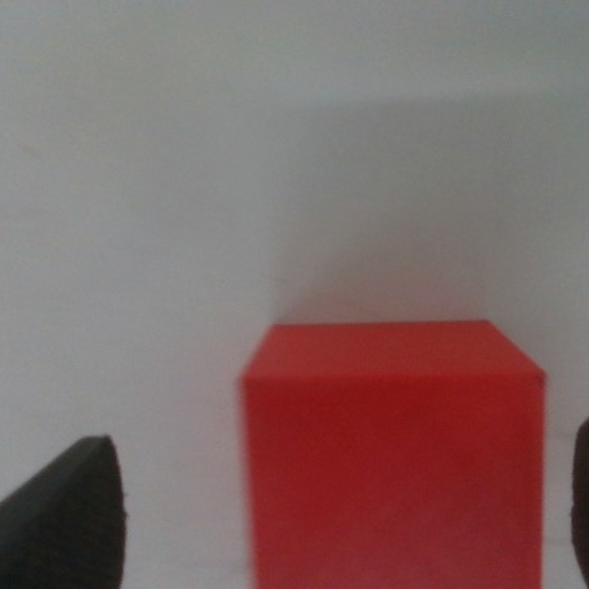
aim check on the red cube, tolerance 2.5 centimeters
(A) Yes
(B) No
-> (A)
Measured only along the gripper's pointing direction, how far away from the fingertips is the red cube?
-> 0.8 centimeters.
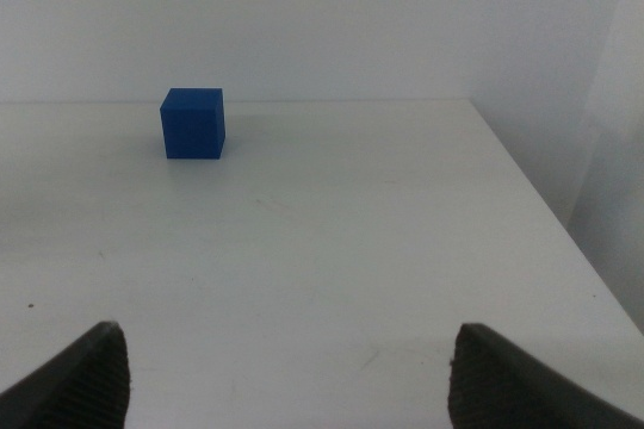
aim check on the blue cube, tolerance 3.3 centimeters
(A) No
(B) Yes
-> (A)
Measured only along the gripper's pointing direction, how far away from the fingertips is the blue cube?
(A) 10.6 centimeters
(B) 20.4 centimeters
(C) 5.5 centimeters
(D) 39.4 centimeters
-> (D)
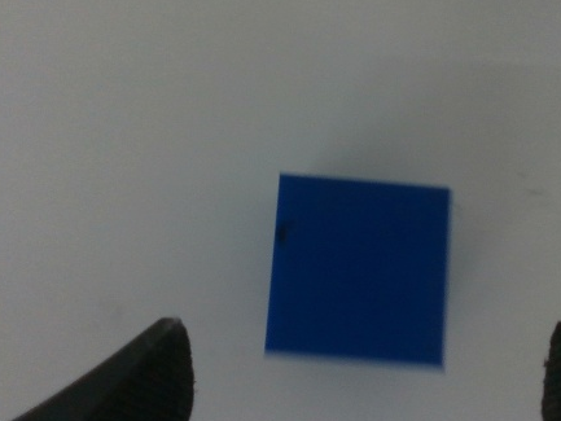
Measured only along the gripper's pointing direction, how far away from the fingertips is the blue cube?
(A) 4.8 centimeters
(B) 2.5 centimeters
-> (A)
